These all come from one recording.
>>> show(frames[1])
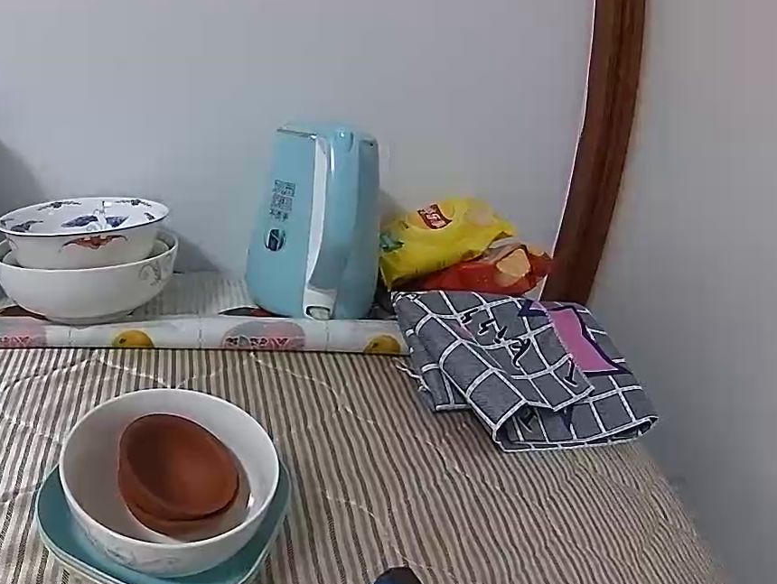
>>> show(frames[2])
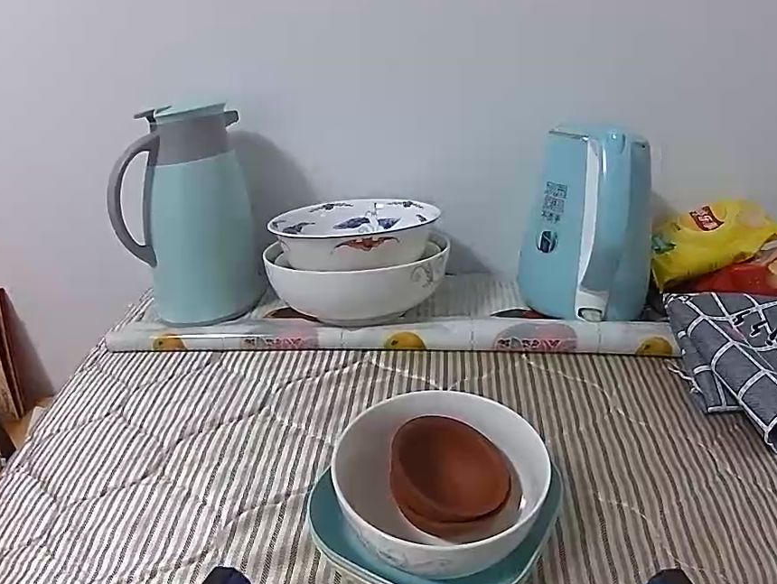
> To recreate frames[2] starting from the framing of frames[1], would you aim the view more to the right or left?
left
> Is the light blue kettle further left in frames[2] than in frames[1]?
no
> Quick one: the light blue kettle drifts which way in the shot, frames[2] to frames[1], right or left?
left
